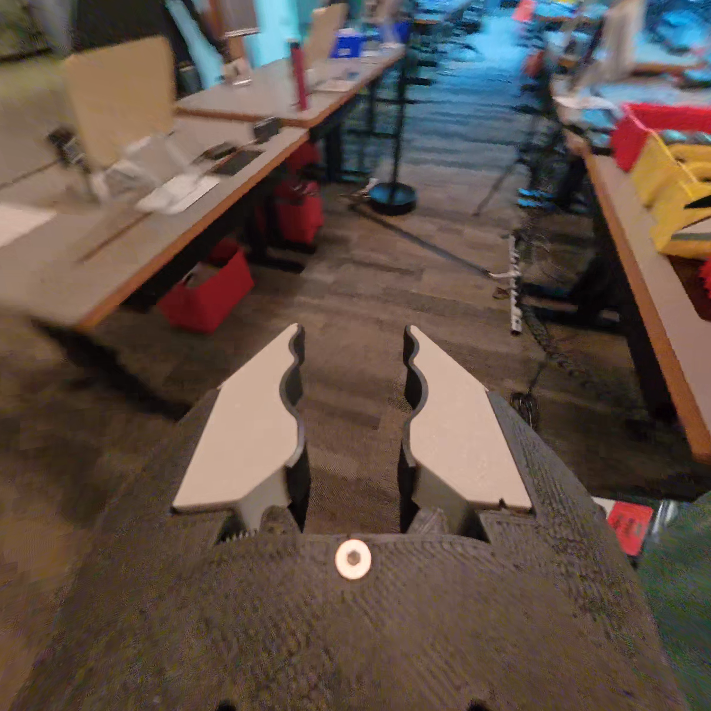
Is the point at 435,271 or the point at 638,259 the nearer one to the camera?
the point at 638,259

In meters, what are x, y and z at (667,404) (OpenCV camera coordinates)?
(0.528, 0.082, 0.504)

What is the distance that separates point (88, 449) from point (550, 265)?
2532 millimetres

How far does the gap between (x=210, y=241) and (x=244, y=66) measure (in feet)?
5.045

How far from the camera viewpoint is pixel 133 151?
2.802 ft

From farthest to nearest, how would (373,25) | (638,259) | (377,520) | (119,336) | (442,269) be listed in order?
(373,25) → (442,269) → (119,336) → (377,520) → (638,259)

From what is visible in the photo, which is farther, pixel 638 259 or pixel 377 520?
pixel 377 520

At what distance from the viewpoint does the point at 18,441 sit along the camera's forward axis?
120.2 cm

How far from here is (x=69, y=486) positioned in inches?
43.19

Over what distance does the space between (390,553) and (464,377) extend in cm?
6.3

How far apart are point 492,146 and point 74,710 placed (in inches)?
156.22

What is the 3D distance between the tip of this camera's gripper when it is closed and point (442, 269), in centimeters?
183.9

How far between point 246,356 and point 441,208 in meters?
1.839

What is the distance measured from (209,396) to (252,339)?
1.499m

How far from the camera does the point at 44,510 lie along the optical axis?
104.7 centimetres

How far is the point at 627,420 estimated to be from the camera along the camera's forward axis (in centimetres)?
121.1

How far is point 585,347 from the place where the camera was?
1.447 metres

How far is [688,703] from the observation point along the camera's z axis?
324 mm

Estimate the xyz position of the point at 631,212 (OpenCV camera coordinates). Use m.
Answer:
(0.668, -0.347, 0.723)

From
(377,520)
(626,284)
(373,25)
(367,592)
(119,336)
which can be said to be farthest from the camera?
(373,25)

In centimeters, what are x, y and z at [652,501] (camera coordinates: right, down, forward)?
(52.2, 25.7, 52.4)

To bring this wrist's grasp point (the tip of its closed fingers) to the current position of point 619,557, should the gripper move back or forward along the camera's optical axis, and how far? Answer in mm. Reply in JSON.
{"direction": "back", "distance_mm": 98}

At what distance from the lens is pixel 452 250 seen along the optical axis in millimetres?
1947

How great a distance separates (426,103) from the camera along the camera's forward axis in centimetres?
398.9

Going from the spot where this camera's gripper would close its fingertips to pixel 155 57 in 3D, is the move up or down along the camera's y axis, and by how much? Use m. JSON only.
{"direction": "up", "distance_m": 0.773}

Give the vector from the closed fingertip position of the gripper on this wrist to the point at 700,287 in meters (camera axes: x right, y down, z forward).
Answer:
(0.641, -0.111, 0.401)
